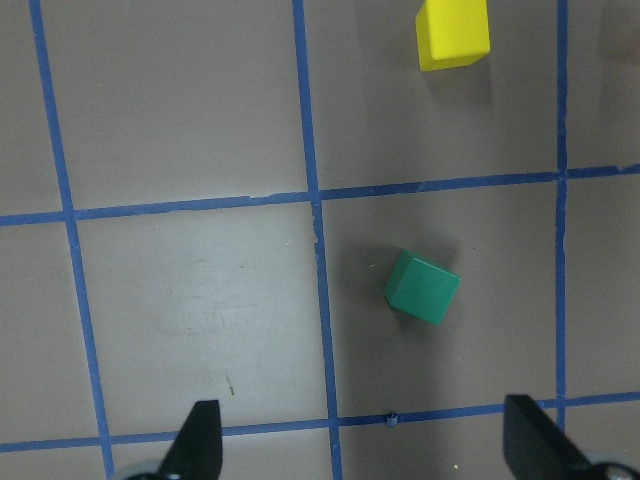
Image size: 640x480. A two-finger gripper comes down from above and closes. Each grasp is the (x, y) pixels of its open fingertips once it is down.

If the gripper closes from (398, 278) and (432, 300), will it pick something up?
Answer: No

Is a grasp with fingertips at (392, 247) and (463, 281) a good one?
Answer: Yes

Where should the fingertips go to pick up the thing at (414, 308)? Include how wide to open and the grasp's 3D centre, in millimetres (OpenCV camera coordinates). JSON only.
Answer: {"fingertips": [[404, 319], [434, 247]], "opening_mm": 75, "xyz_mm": [92, 40, 444]}

